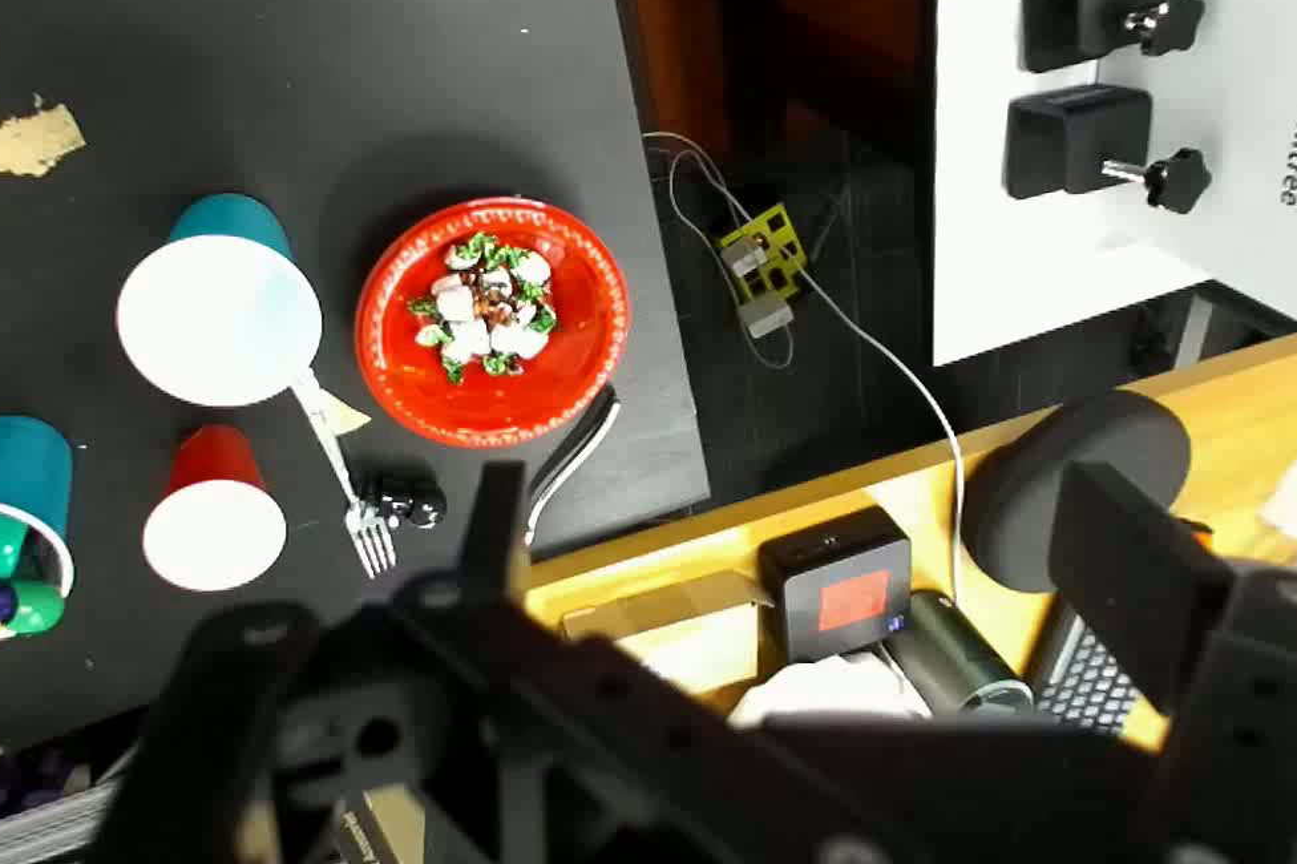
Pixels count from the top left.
Prompt: I'd like the distance from the camera to the fork. Measure in centimeters.
Response: 72.2 centimetres

Prompt: how wide the shallow red bowl is? Measure in centimeters.
Response: 18.1 centimetres

